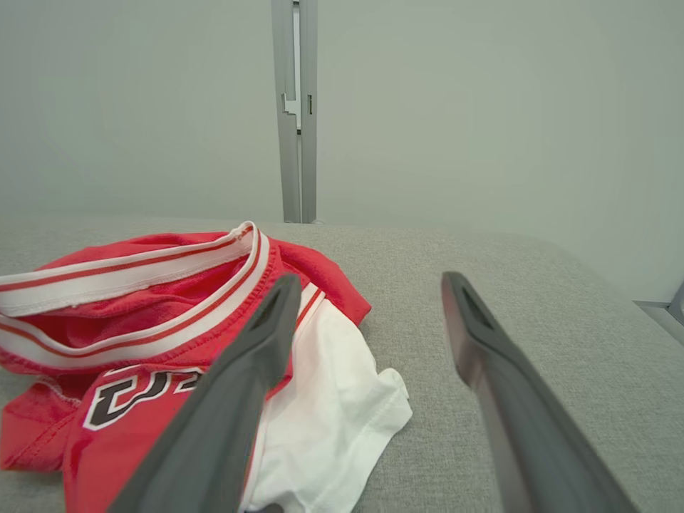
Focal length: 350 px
[INFO] spatial distance point [135, 319] to point [40, 105] (m): 0.758
[INFO] nearest to cam (point [415, 478]|point [145, 141]): point [415, 478]
[INFO] point [415, 478] → point [145, 141] length (m): 0.774
[INFO] 3D dist point [198, 301] to point [353, 64] (m): 0.588
[INFO] point [351, 144] distance from lens (m): 0.721
[INFO] less depth (point [40, 105] vs point [135, 319]): point [135, 319]
